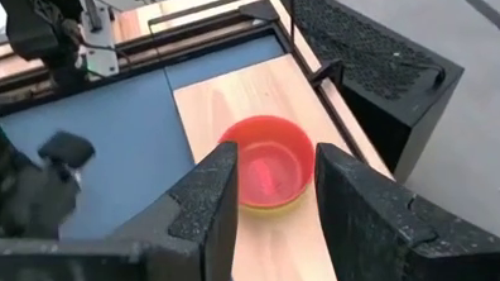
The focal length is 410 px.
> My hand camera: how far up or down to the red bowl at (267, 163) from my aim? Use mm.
208 mm down
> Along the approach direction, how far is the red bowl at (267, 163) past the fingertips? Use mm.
347 mm
